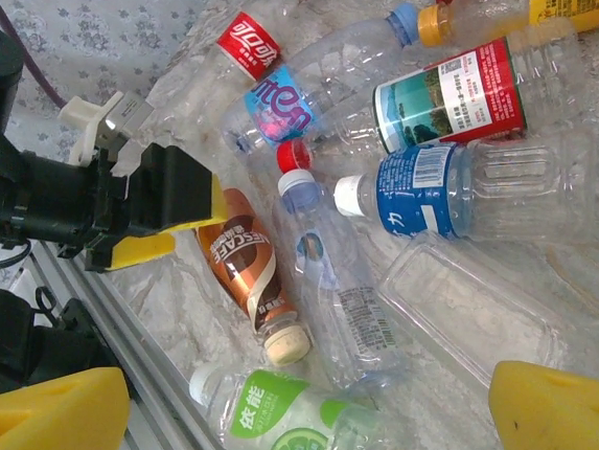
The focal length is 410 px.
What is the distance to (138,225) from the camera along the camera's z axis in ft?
0.845

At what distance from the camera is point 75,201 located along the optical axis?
0.252m

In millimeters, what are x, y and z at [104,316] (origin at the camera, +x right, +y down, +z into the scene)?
(-236, 111, 493)

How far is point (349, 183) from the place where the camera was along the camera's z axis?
0.298 m

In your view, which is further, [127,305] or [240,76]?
[240,76]

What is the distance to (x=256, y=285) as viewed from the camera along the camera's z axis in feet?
1.047

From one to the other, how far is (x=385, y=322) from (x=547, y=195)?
4.57 inches

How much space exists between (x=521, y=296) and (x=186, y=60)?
0.591m

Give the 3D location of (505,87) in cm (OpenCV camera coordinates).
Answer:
(12.5, -8.4, 24.6)

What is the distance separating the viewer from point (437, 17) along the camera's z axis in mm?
316

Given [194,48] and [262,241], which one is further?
[194,48]

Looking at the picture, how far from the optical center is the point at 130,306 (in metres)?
0.471

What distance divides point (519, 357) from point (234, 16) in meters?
0.585

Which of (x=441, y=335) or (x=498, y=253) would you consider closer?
(x=441, y=335)

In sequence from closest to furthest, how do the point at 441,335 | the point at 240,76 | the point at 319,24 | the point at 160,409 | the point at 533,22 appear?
the point at 441,335 < the point at 533,22 < the point at 160,409 < the point at 319,24 < the point at 240,76

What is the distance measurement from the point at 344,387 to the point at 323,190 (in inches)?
5.92

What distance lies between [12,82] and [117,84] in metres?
0.522

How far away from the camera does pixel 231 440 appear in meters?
0.261

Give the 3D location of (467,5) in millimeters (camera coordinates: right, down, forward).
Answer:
(125, -163, 301)

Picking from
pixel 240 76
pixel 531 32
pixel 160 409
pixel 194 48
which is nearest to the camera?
pixel 531 32

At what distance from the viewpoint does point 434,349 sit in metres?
0.217

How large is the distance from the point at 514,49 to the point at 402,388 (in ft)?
0.737

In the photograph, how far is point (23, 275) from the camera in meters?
0.664
